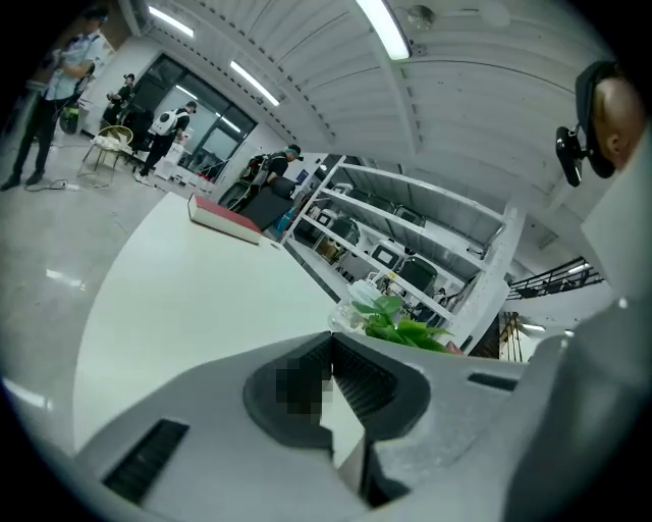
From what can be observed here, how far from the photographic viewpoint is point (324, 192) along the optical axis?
1.828 metres

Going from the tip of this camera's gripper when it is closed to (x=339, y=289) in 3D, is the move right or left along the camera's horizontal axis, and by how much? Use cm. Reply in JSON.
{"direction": "right", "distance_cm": 10.0}

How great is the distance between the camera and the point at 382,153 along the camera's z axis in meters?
2.240

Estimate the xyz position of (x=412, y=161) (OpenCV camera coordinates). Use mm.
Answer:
(1245, -1446, 1899)

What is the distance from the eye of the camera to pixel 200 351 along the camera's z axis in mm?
129

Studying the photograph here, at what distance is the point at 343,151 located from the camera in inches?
111.81

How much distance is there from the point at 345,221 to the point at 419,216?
77.0cm

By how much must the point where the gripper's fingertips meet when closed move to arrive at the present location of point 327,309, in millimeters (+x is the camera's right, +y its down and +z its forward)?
(-11, 110, 367)

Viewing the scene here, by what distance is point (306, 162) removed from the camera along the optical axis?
4609 millimetres

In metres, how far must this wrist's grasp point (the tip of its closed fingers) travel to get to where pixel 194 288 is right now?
0.238

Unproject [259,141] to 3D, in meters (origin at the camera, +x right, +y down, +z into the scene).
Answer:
(-1.921, -3.269, 3.448)

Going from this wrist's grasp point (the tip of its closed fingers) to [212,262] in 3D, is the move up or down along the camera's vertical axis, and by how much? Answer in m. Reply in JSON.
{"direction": "up", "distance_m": 0.045}

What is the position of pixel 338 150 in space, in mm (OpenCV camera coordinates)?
(225, -2351, 2930)

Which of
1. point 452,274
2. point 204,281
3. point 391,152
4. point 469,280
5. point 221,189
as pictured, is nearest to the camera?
point 204,281

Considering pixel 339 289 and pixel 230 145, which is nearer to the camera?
pixel 339 289

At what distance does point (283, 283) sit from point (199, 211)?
13.18 inches

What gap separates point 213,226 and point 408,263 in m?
1.293

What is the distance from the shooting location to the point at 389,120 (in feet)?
5.528

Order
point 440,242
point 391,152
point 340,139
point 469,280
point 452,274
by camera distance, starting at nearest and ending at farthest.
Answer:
point 440,242 → point 469,280 → point 452,274 → point 391,152 → point 340,139

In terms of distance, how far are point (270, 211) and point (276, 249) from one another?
48.3cm

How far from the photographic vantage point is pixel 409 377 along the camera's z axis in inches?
2.35

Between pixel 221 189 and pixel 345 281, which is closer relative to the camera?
pixel 345 281

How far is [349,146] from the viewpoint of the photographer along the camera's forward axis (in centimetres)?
269.1

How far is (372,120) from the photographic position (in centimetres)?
186.9

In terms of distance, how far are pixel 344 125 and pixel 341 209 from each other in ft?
5.820

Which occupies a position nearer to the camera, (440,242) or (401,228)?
(440,242)

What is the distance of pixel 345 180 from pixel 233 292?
6.932m
